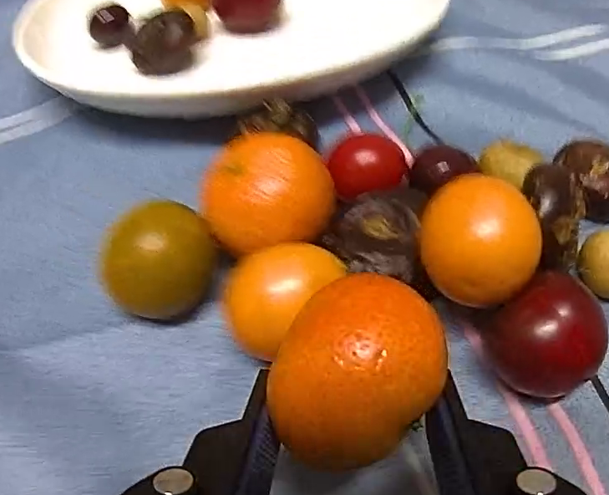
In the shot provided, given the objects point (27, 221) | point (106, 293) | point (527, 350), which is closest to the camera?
point (527, 350)

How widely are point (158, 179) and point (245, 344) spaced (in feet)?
0.317

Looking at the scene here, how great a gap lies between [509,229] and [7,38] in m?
0.355

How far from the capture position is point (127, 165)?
8.49 inches

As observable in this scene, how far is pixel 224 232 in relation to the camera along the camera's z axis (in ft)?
0.536

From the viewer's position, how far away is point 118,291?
0.507 feet

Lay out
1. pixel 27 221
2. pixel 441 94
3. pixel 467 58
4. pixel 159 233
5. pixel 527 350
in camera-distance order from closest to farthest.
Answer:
pixel 527 350
pixel 159 233
pixel 27 221
pixel 441 94
pixel 467 58

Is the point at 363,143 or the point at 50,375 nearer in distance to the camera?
the point at 50,375

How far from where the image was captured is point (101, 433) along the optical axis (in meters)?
0.143

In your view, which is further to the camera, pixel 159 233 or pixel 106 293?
pixel 106 293

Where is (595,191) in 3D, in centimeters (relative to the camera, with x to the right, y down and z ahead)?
(11.6, -2.3, 18.2)

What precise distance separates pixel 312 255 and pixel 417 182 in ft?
0.202

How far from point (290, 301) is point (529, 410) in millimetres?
83

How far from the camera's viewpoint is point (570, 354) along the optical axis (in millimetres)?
127

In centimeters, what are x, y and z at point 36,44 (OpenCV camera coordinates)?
(-15.3, -11.3, 24.6)

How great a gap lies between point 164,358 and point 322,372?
0.085 metres

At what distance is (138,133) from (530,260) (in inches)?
7.04

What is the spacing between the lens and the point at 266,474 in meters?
0.095

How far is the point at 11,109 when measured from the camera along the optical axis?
0.817 ft

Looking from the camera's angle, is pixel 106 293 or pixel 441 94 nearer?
pixel 106 293

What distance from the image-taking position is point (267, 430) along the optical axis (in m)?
0.101

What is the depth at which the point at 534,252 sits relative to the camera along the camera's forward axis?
135mm

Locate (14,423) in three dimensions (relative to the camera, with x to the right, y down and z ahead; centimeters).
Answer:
(-9.5, 5.6, 14.1)
